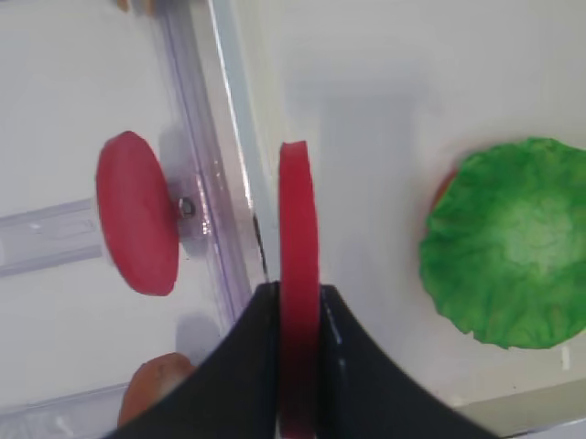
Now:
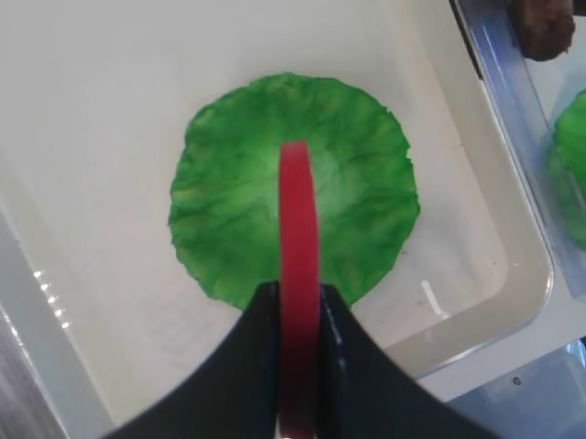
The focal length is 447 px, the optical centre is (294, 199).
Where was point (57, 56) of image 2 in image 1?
[348, 80]
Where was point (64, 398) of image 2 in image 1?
hidden
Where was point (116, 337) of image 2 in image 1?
hidden
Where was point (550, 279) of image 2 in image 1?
out of view
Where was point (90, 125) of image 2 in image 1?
[358, 143]
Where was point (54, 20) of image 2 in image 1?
[354, 50]
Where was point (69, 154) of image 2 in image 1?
[335, 163]
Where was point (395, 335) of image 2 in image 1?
[562, 376]
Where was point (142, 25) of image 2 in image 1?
[425, 69]
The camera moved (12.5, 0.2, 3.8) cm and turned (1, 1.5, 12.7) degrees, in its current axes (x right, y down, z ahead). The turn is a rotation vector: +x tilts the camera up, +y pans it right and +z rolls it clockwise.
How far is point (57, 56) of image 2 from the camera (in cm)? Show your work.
Match in image 1: (348, 80)
Lens distortion: small
Without the rotation = (348, 80) rotated by (-1, -1.5, -12.7) degrees = (310, 81)
Disparity in x = 310 - 57 = 253 px
Pixels from centre = 310 - 294 = 16 px
Depth = (focal length · move right - pixels from centre · move ahead) / disparity = (447 · 12.5 - 16 · 3.8) / 253 = (5587.5 - 60.8) / 253 = 5526.7 / 253 = 21.8 cm
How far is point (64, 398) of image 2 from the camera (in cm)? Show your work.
Match in image 1: hidden, so can't triangulate
Depth by eye ≈ 23.4 cm
